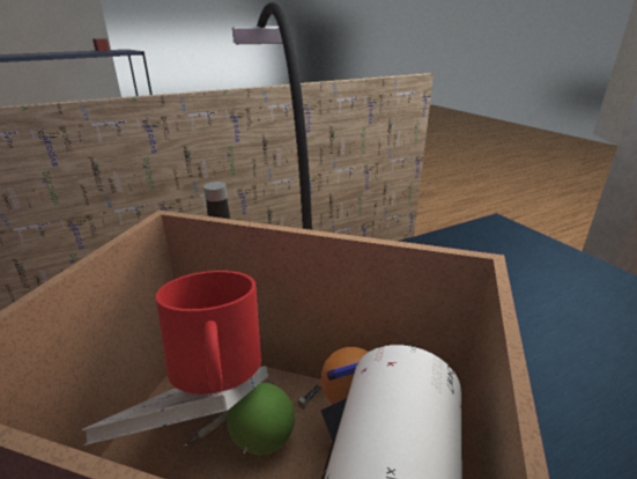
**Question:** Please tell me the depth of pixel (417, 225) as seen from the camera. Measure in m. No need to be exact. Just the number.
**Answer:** 2.56

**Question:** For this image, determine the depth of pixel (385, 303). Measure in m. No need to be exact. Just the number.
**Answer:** 0.46

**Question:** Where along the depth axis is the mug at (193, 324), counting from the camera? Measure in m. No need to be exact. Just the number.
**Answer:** 0.32

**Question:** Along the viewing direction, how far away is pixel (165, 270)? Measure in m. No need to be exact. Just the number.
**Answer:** 0.52

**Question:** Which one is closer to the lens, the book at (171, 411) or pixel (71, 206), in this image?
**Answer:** book at (171, 411)

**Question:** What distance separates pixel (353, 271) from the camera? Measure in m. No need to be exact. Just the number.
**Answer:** 0.45

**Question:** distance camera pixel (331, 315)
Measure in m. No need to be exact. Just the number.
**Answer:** 0.49

